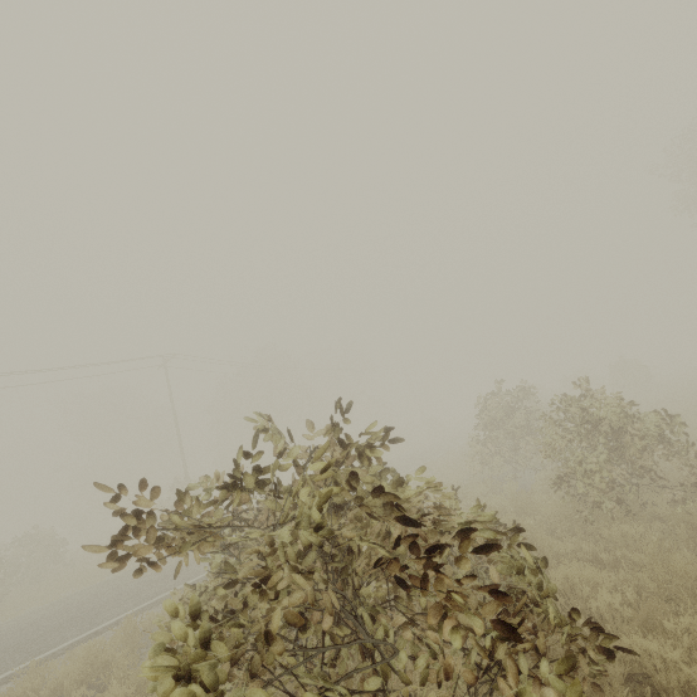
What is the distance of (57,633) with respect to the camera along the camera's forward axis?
438 inches

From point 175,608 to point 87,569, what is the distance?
25035 millimetres

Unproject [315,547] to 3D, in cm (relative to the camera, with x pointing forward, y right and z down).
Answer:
(329, -26, 165)

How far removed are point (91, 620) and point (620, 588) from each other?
13.2 metres

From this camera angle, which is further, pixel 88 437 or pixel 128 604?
pixel 88 437

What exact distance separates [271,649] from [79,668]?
7989 millimetres

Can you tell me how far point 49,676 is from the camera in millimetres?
8735

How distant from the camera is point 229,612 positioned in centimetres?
317

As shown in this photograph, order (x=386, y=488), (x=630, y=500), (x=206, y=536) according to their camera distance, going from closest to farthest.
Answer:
(x=206, y=536)
(x=386, y=488)
(x=630, y=500)

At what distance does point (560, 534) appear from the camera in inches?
331

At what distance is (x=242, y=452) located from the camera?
3033 mm

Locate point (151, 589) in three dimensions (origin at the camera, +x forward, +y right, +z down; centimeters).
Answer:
(1303, -623, 774)

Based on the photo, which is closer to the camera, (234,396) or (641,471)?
(641,471)

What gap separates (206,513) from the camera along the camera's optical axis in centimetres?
382

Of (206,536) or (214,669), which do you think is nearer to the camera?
(214,669)

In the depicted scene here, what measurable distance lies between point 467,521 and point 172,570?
15263 millimetres

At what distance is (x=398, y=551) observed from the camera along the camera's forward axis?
3605 millimetres

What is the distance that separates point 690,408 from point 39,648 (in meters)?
25.5

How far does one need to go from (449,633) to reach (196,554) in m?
1.92

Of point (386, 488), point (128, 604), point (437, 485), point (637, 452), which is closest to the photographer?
point (437, 485)

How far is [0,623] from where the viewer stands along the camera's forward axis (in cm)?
1470
